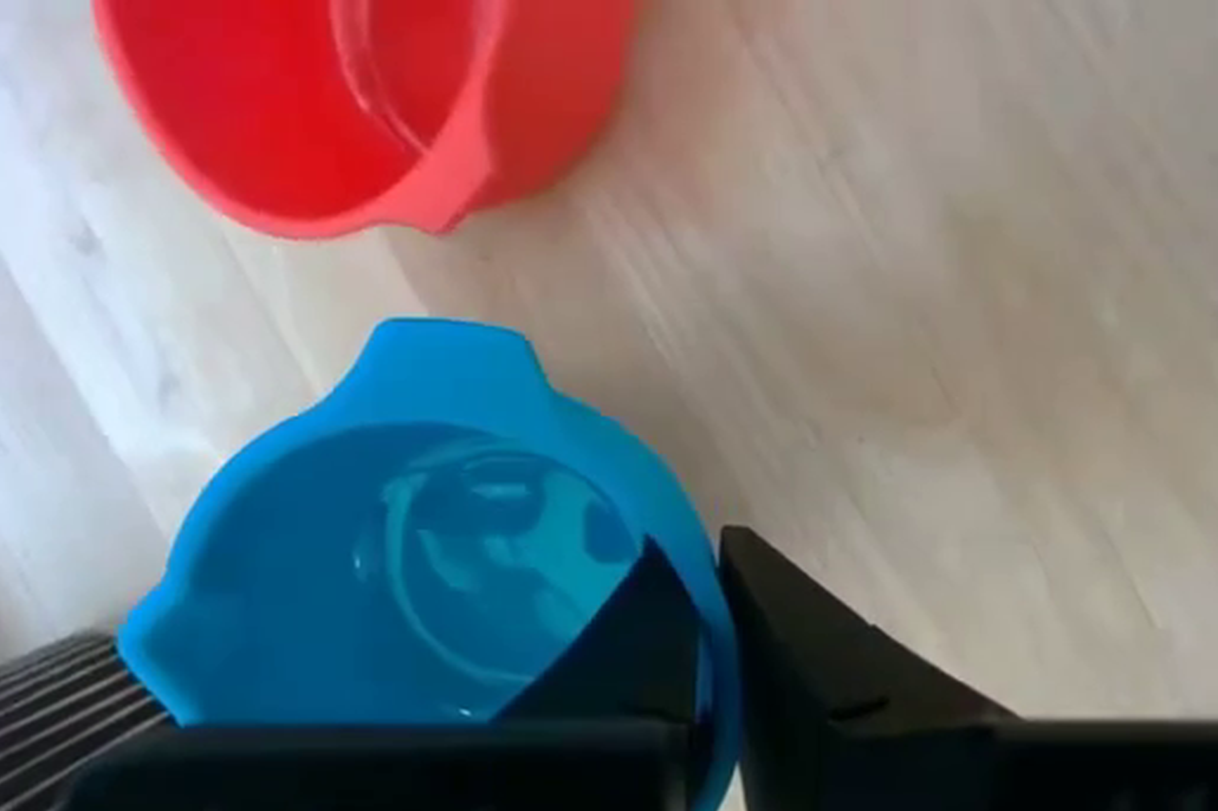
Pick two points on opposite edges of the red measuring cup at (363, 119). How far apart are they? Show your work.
Real span ≈ 7.6 cm
Endpoints: (140, 119), (604, 119)
Apparent span = 604 - 140 = 464 px
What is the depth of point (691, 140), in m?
0.144
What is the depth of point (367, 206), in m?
0.119
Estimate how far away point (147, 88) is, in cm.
11.9
